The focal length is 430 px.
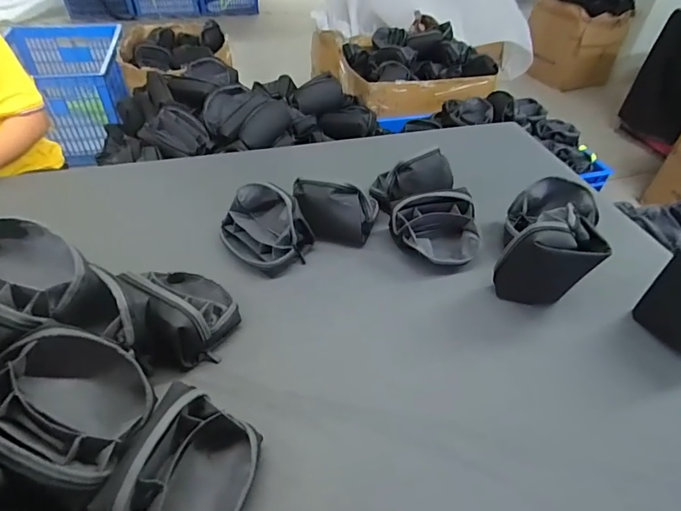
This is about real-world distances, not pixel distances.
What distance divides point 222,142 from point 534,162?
954mm

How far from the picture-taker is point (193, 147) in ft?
4.420

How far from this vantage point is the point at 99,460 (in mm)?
470

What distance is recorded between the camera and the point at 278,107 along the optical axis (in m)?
1.338

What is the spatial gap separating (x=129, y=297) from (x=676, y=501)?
33.43 inches

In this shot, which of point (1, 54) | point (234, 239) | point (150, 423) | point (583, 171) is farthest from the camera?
point (583, 171)

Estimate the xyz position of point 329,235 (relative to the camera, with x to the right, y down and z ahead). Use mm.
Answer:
(-23, -40, 899)

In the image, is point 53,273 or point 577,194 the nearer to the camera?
point 53,273

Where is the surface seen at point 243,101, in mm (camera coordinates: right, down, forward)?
(-295, -469, 1350)

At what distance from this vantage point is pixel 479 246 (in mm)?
873

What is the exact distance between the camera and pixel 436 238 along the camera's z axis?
0.898 metres

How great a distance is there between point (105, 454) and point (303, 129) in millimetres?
1239

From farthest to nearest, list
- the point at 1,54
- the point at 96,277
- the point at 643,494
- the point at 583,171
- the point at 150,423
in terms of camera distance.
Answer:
the point at 583,171 → the point at 1,54 → the point at 643,494 → the point at 96,277 → the point at 150,423

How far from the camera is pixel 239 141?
1.302 metres

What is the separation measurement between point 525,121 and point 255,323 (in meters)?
1.749

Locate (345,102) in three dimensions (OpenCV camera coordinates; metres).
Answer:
(0.018, -0.574, 1.652)

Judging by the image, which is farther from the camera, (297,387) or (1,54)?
(1,54)

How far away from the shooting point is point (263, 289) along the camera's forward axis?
785 mm

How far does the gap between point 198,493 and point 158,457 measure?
2.78 inches

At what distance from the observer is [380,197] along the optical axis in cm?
99.4

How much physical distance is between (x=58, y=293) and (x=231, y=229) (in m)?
0.363

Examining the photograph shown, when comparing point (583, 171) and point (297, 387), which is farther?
point (583, 171)

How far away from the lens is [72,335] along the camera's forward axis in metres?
0.496
